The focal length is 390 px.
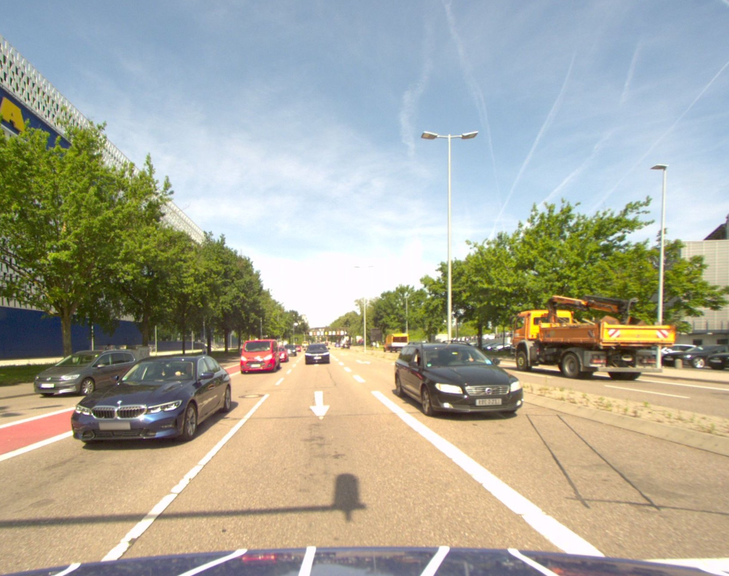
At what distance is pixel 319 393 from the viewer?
13018mm

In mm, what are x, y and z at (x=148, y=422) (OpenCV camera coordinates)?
(-3312, 2027, 5388)

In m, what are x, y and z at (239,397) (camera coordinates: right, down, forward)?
(-4.14, 3.57, 12.10)

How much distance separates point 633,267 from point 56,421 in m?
30.6

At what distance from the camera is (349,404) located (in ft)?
34.2

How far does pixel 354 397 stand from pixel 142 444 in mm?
7200

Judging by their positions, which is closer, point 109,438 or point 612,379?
point 109,438

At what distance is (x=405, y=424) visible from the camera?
25.5 feet

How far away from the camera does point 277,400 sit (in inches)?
445

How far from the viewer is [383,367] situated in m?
23.6

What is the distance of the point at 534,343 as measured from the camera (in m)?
19.7

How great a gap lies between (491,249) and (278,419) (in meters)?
31.1

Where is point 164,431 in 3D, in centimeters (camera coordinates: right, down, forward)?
(-303, 214, 534)

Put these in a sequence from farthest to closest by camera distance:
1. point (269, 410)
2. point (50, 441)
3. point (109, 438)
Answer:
point (269, 410) > point (50, 441) > point (109, 438)

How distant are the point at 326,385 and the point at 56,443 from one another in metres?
9.68

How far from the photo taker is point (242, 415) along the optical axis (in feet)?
29.3

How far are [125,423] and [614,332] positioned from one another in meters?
15.3

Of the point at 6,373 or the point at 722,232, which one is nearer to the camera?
the point at 6,373

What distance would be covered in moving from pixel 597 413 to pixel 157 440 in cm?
801

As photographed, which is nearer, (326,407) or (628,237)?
(326,407)

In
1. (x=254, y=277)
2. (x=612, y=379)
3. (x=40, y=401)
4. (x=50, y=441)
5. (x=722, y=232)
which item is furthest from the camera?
(x=722, y=232)

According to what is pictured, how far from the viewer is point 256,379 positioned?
60.2 feet

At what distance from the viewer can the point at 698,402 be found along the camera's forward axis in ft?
37.1
